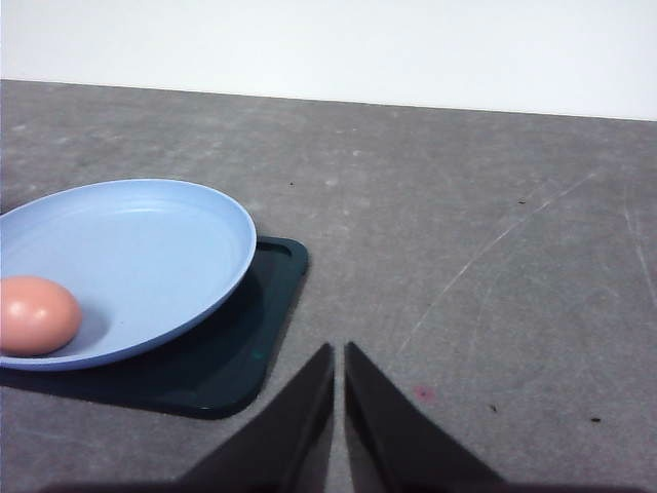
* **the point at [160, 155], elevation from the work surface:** 0 mm
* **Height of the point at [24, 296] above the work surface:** 45 mm
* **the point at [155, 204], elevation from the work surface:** 22 mm
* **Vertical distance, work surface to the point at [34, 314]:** 39 mm
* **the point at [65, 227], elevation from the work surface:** 17 mm
